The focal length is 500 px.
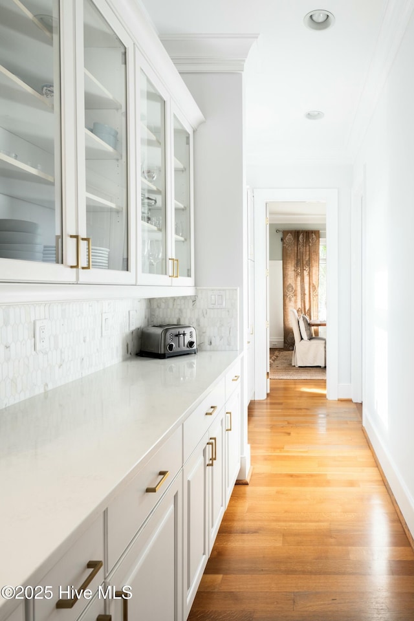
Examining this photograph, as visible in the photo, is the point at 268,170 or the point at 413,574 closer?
the point at 413,574

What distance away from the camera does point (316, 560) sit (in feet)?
7.38

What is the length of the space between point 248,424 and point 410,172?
2.77 m

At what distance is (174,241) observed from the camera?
2652mm

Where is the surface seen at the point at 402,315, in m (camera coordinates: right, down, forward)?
(1.07, 0.03, 2.71)

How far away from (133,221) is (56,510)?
1312 mm

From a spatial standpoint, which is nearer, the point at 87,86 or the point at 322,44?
the point at 87,86

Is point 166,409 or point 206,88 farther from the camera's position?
point 206,88

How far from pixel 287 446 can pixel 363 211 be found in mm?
2174

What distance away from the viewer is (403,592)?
6.53 feet

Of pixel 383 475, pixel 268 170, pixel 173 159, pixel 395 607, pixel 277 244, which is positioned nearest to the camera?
pixel 395 607

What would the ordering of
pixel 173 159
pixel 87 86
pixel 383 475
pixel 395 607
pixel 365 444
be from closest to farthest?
pixel 87 86
pixel 395 607
pixel 173 159
pixel 383 475
pixel 365 444

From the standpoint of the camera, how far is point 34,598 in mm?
692

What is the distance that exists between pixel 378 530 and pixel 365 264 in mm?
2370

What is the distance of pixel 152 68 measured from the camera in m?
2.18

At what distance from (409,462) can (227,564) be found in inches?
41.5

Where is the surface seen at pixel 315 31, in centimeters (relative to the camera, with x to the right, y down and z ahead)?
(62, -159, 283)

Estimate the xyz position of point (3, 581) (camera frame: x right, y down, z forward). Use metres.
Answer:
(-0.26, 0.35, 0.64)

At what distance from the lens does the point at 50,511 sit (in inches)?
33.0

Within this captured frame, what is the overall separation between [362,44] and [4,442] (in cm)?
299

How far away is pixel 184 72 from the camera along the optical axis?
308 centimetres

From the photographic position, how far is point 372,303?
3953mm

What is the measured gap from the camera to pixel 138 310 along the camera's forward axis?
2912 mm
